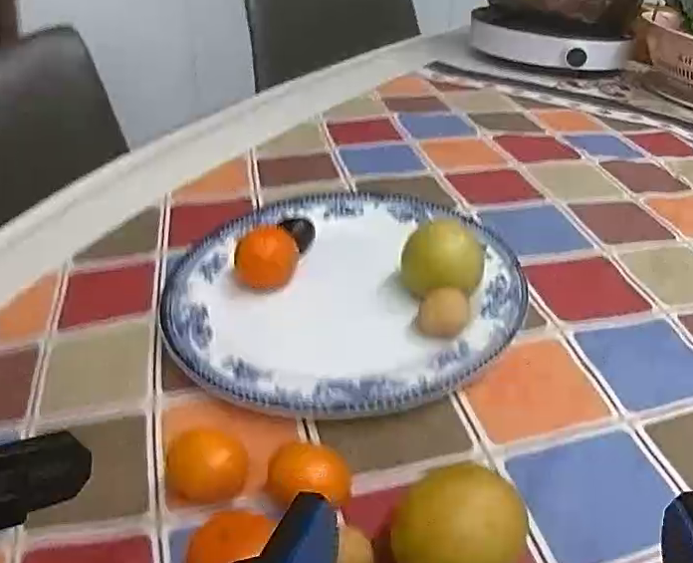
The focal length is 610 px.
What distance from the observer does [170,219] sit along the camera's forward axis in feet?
1.572

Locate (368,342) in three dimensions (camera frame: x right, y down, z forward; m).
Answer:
(0.012, 0.033, 0.338)

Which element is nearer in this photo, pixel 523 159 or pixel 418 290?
pixel 418 290

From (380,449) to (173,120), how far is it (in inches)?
44.54

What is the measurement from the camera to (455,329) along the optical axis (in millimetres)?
330

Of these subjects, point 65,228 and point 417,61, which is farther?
point 417,61

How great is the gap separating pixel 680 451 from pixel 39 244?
0.483 meters

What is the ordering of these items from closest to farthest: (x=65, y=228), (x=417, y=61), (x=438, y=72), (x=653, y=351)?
(x=653, y=351), (x=65, y=228), (x=438, y=72), (x=417, y=61)

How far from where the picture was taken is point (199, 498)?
9.87 inches

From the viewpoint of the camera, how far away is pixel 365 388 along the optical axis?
298 millimetres

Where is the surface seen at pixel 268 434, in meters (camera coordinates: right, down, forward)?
(-0.040, 0.073, 0.291)

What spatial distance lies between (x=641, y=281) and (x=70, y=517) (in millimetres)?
371

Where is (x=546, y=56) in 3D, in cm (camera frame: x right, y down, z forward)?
(25.9, -31.6, 77.6)

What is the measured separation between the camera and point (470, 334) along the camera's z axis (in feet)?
1.082

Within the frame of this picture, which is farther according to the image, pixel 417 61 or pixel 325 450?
pixel 417 61

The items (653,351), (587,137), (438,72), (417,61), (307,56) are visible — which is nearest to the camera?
(653,351)

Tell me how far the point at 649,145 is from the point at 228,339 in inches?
19.36

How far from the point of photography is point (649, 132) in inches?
24.65

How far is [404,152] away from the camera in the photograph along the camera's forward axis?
56.8 centimetres

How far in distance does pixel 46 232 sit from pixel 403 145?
33.9 centimetres

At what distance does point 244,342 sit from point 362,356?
0.068 m

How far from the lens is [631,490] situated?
0.801ft

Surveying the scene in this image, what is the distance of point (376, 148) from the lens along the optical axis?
1.894ft
